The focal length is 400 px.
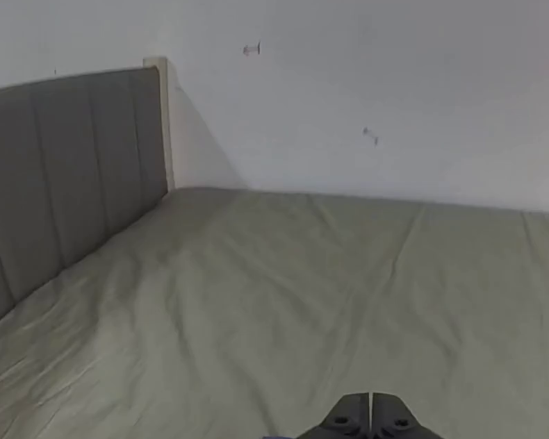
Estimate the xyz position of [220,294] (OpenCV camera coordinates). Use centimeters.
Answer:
(-8.9, 11.8, 62.8)

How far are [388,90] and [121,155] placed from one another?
0.688 meters

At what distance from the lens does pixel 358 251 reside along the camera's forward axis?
749mm

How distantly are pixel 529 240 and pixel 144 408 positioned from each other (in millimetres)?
823

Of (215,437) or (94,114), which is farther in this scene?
(94,114)

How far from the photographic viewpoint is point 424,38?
0.894m

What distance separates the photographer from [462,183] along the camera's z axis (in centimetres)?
100.0

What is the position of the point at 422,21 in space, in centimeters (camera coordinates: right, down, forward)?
(35.4, -51.5, 87.7)

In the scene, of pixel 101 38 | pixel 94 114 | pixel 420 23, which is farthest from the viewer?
pixel 101 38

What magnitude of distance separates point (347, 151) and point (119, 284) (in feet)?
2.223

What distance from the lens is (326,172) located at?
1.091m

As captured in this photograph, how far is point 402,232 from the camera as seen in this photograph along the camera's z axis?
831mm

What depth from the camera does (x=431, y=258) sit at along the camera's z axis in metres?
0.709

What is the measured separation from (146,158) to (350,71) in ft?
1.902

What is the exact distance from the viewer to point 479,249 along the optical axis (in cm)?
73.4

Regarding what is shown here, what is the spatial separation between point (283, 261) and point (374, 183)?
0.464m

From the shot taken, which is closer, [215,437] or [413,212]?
[215,437]

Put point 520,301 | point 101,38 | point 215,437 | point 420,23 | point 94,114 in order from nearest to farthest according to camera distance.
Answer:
point 215,437 → point 520,301 → point 94,114 → point 420,23 → point 101,38

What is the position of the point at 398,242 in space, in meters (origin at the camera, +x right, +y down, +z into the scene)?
(0.254, 0.047, 0.784)

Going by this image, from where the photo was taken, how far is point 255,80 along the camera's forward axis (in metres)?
1.049

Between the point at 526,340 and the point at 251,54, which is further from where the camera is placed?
the point at 251,54

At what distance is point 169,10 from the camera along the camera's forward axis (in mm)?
1033

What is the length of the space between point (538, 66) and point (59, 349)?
3.941ft
